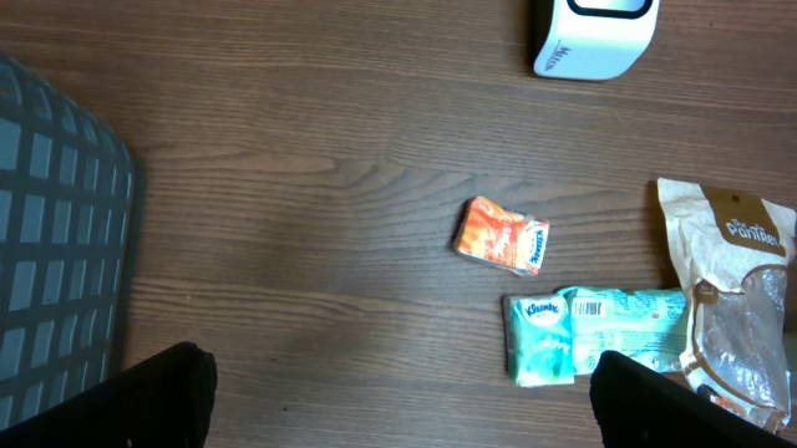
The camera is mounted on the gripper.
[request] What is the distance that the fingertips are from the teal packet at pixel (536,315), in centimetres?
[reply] It's 28.0 centimetres.
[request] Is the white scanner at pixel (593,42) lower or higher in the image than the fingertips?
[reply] In the image, the white scanner at pixel (593,42) appears higher than the fingertips.
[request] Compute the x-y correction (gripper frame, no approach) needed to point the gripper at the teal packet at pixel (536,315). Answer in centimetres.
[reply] You'd move 11.6 centimetres to the right and 14.9 centimetres down.
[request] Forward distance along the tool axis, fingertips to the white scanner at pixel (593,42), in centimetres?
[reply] Roughly 30.5 centimetres.
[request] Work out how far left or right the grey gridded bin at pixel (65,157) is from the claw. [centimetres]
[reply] Maybe 20.0 centimetres to the left.
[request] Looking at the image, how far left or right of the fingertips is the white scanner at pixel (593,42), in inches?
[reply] Should be 6.4 inches to the right.
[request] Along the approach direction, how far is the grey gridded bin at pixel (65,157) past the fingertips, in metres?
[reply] 0.161 metres more.
